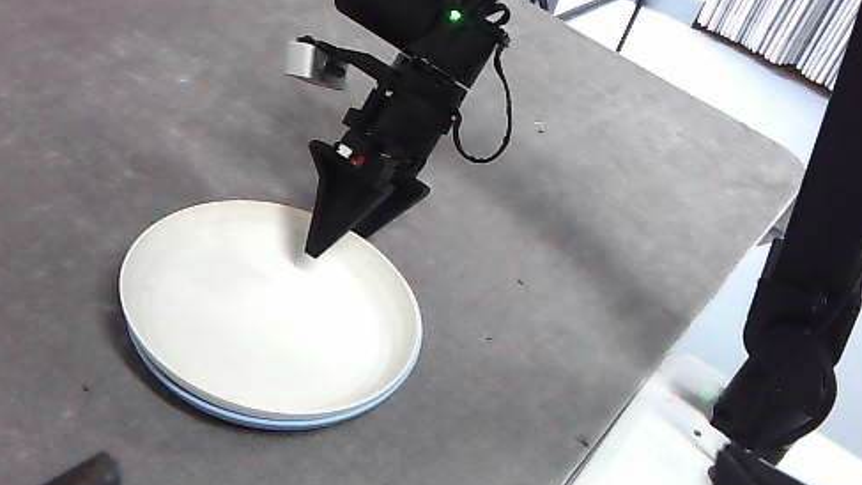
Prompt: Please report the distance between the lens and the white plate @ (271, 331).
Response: 54.7cm

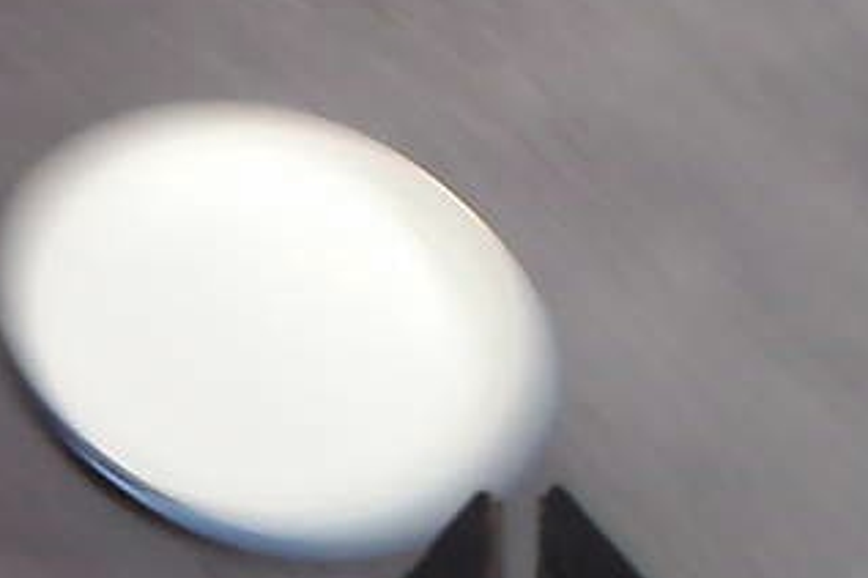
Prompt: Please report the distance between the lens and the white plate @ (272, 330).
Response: 51.4cm

